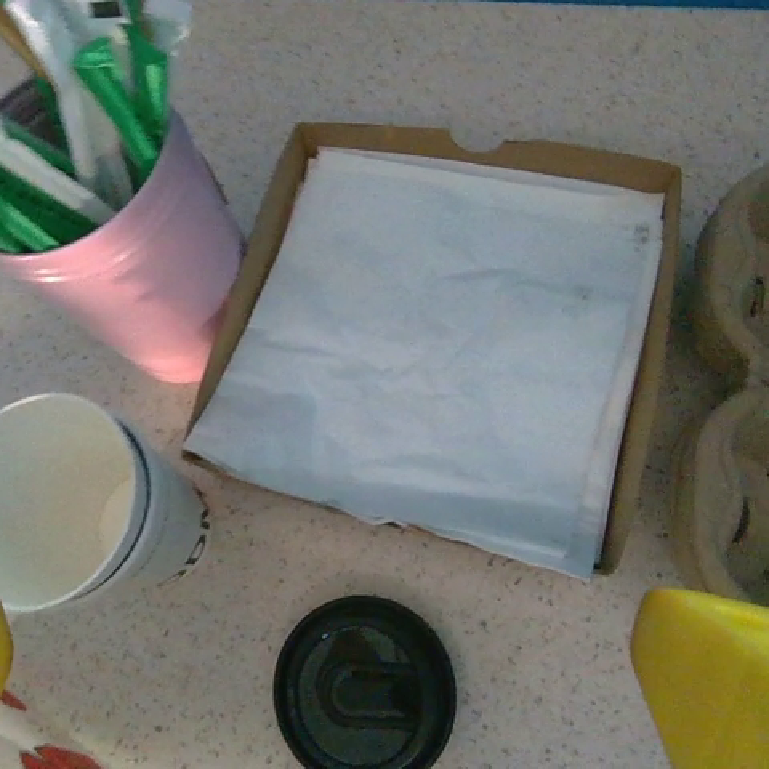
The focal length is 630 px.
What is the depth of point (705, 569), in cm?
24.4
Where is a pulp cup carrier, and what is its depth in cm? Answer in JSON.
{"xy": [756, 433], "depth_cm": 26.1}
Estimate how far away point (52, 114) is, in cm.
29.0
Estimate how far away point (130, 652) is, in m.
0.351
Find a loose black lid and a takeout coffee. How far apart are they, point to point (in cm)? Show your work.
Loose black lid: pixel (364, 684), depth ≈ 29.4 cm
Takeout coffee: pixel (53, 505), depth ≈ 31.6 cm
Offset in the image plane ≈ 17.5 cm
Depth offset = 31.6 − 29.4 = 2.2 cm
Total distance = √(offset in the image plane² + depth offset²) = √(17.5² + 2.2²) = 17.6 cm
